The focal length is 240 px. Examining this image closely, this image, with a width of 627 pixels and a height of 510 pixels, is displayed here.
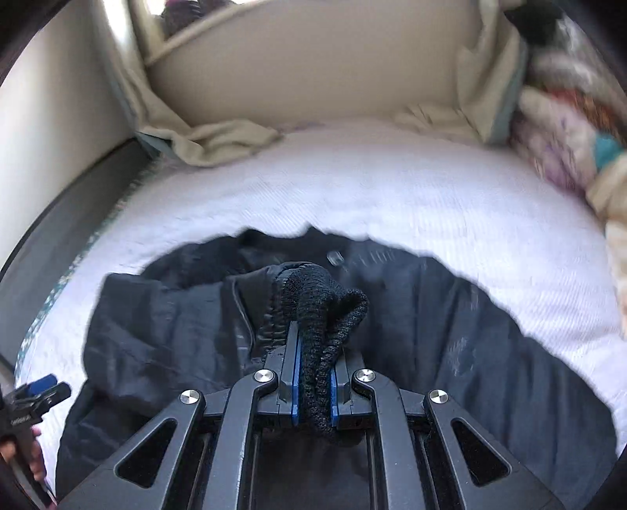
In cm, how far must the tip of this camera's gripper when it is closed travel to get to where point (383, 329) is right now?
8.3

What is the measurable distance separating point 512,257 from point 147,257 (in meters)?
0.62

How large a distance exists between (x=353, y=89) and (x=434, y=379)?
2.491 feet

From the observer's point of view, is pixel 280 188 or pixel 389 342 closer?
pixel 389 342

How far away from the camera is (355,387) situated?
3.07 inches

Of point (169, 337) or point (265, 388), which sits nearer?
point (265, 388)

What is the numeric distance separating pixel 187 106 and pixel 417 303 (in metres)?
0.96

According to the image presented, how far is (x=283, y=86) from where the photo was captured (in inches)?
23.76

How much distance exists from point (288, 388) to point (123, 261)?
0.57 metres

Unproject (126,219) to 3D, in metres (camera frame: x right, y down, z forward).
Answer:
(-0.595, -0.161, 0.611)

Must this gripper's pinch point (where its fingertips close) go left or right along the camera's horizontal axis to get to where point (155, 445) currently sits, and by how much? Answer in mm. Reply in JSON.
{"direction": "left", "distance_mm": 48}

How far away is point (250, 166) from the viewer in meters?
0.56

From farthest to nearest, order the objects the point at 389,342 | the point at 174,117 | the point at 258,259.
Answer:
the point at 174,117
the point at 258,259
the point at 389,342

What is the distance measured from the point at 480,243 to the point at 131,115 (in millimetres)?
1066

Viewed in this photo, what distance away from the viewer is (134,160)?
0.80 metres

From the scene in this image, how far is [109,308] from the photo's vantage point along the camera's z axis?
24.7 cm

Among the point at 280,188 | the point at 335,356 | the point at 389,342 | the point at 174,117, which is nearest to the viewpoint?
the point at 335,356

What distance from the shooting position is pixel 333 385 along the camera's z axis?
81 millimetres

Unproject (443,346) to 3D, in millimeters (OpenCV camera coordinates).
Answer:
(103, 59, 159)

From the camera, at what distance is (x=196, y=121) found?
2.347 ft

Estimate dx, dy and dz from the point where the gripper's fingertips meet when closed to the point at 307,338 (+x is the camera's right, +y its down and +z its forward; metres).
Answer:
(-0.002, -0.007, -0.027)

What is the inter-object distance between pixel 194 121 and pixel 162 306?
2.650 ft

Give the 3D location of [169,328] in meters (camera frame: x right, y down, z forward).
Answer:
(-0.151, 0.064, 0.224)

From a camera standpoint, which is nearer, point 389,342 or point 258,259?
point 389,342

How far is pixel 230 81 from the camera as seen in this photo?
23.38 inches

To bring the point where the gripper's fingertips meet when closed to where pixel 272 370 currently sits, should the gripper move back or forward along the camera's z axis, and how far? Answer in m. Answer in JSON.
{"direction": "back", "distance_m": 0.049}

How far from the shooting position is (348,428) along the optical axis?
7.0cm
